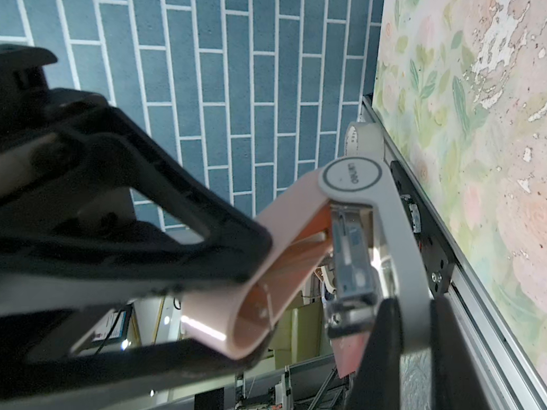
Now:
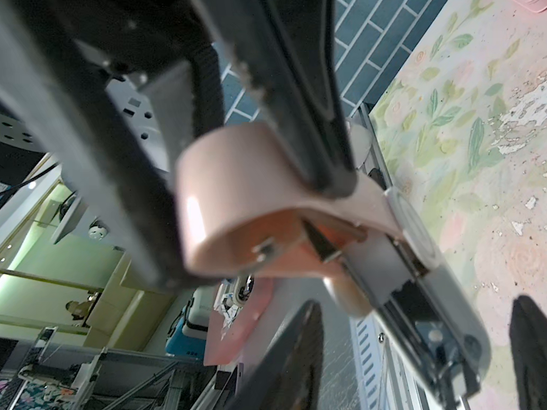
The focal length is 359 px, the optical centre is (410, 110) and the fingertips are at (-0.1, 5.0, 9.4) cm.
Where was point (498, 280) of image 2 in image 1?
[524, 246]
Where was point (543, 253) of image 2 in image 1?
out of view
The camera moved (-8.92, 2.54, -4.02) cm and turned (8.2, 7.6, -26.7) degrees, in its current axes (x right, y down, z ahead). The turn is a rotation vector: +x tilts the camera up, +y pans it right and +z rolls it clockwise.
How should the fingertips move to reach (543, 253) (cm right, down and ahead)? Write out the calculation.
Same point in image 1: out of view, so can't triangulate
Depth ≈ 30.6 cm
Right of the camera ≈ 11.3 cm
Down from the camera ≈ 11.3 cm
From the fingertips = (right, down, depth) − fingertips = (11.3, 11.3, 30.6) − (-0.1, 5.0, 9.4) = (11.4, 6.3, 21.2) cm
Between the fingers? no
